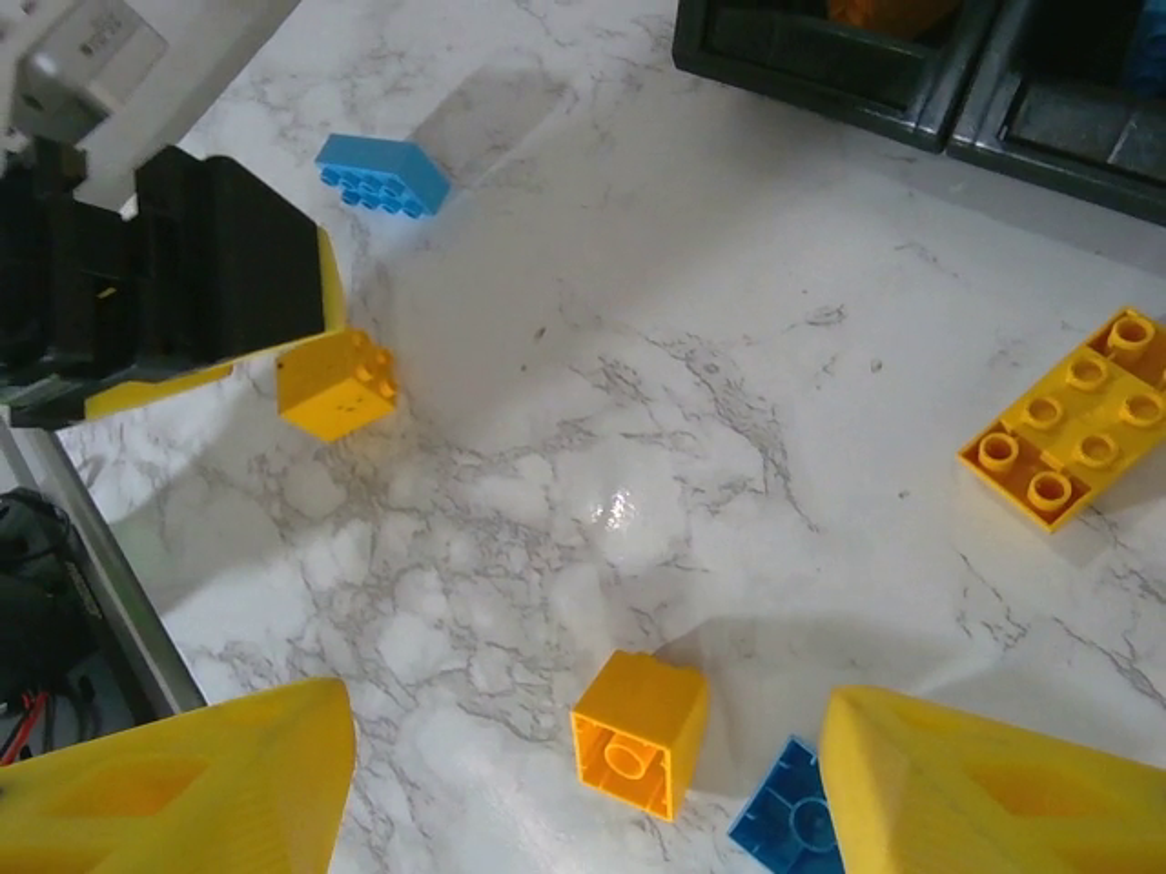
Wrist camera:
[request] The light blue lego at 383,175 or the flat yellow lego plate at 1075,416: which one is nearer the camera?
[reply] The flat yellow lego plate is the nearer one.
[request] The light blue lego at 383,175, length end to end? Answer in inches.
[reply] around 2.7 in
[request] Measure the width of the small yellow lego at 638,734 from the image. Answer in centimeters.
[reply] Somewhere near 4.0 cm.
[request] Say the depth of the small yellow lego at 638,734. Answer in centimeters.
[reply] Its depth is about 19.7 cm.
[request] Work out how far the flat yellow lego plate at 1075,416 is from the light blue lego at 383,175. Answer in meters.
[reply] It comes to 0.300 m.
